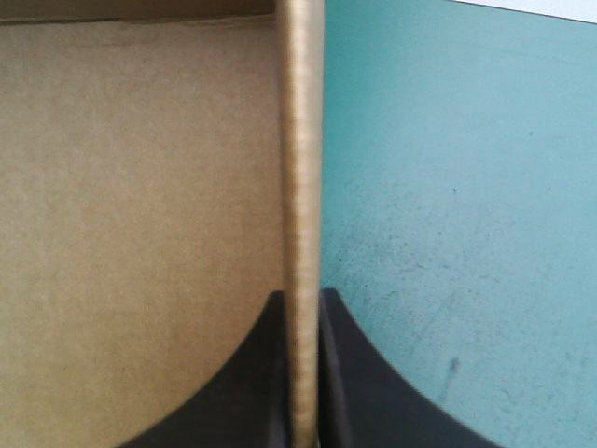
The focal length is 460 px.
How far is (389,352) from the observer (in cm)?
36.2

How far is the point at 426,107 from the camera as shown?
1.465 ft

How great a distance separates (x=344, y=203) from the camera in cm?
42.0

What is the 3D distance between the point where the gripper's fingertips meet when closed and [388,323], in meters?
0.267

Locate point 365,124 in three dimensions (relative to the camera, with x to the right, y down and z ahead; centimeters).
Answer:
(6.6, -7.6, 45.1)

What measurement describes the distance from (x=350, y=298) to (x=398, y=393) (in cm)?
31.5

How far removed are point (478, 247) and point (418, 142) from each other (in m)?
0.112

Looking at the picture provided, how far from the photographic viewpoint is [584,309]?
0.352 metres

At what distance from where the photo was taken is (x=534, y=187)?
1.301ft

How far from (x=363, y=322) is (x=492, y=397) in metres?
0.105

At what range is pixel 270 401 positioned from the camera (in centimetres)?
7.1

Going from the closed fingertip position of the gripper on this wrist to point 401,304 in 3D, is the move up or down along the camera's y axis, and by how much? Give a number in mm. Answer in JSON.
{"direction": "down", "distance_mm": 51}

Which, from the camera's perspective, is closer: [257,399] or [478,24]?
[257,399]

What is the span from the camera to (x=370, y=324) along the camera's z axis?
37.3 cm

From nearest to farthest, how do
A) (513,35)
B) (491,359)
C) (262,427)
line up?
(262,427), (491,359), (513,35)

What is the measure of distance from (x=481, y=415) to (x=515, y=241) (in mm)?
138

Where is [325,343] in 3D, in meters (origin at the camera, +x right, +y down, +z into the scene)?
(0.005, 0.028, 0.091)

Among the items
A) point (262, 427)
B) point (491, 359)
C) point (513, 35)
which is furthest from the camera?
point (513, 35)

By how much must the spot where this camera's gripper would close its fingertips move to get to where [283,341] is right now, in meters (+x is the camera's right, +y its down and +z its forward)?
(-0.004, -0.005, -0.030)

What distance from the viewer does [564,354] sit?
342 mm

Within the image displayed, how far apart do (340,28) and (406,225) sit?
240 millimetres

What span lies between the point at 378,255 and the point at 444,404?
123 millimetres

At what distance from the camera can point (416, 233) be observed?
0.397m

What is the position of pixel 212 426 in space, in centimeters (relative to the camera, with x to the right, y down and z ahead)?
(-1.2, 3.1, 6.4)

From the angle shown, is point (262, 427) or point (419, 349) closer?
point (262, 427)

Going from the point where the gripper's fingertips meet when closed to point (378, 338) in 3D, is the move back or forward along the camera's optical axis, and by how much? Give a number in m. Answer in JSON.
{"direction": "forward", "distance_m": 0.245}

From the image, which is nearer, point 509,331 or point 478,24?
point 509,331
